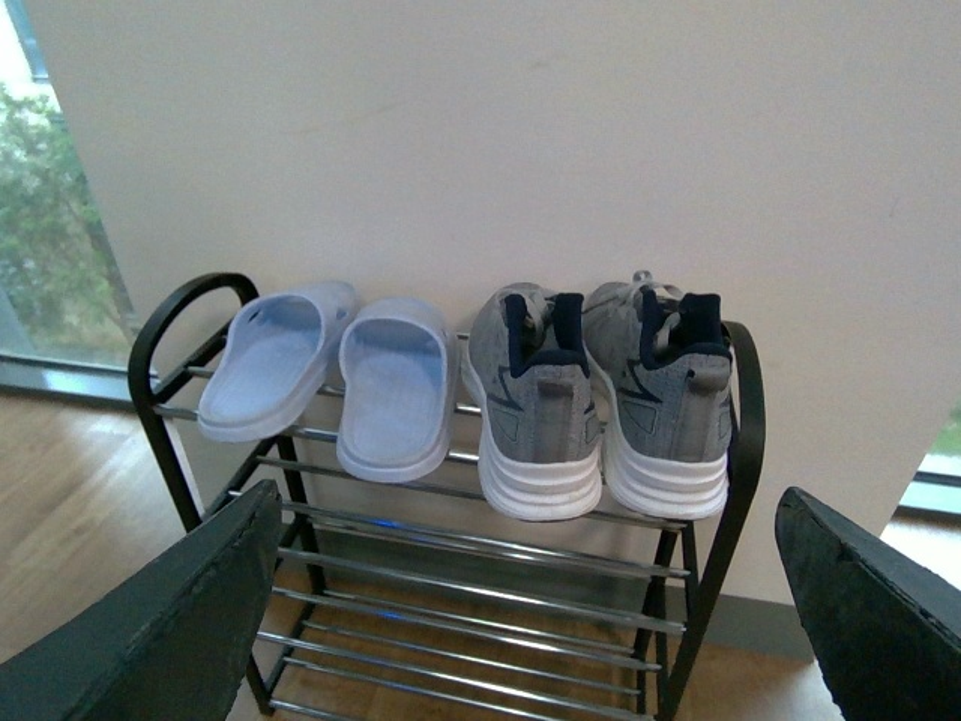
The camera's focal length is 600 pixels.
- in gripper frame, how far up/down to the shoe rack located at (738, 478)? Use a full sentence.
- The up/down offset of the shoe rack located at (738, 478) from the tool axis, in the gripper's frame, is 160 millimeters down.
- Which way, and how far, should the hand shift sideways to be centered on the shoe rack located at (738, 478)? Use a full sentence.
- The side offset from the fingertips to the shoe rack located at (738, 478) works out to 141 millimeters right.
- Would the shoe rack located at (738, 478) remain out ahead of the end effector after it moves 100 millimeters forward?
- Yep.
